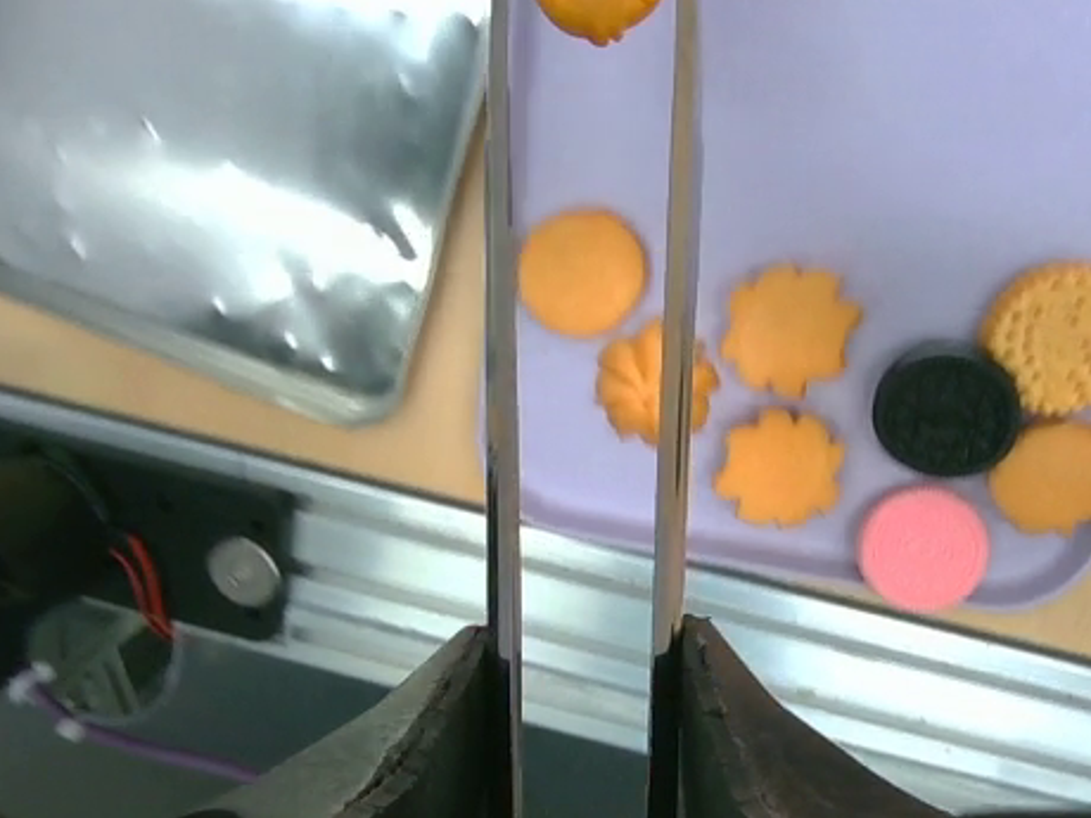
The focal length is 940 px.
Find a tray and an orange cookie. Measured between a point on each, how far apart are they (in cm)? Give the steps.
Tray: pixel (193, 152), depth ≈ 31.9 cm
Orange cookie: pixel (793, 323), depth ≈ 30.0 cm
Gap across the image ≈ 21.2 cm
Depth gap = 31.9 - 30.0 = 1.9 cm
Distance = √(gap across the image² + depth gap²) = √(21.2² + 1.9²) = 21.3 cm
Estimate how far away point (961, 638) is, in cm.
35.5
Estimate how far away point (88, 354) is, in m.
0.359
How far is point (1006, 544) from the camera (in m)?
0.329
